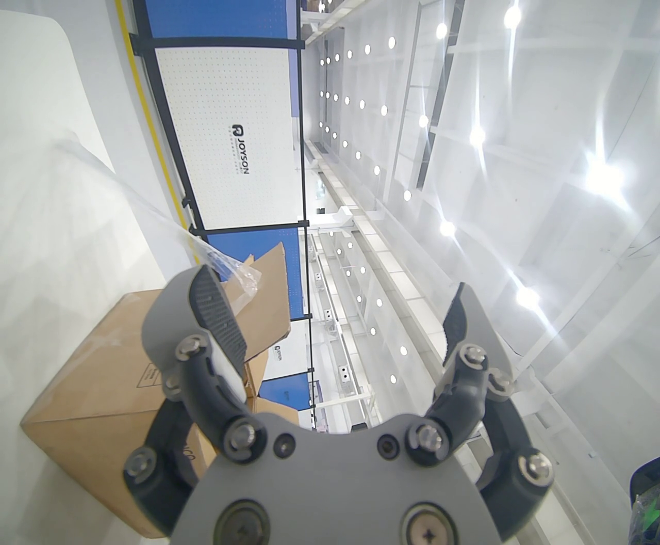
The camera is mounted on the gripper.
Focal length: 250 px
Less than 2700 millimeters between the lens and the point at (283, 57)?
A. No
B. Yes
B
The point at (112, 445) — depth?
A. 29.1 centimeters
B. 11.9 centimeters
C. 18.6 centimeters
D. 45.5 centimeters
C
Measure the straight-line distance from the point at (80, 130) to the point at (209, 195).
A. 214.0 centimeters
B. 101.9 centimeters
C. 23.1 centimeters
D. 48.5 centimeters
A
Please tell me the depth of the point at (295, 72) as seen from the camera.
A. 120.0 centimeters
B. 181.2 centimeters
B
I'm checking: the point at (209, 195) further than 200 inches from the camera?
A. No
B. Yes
A
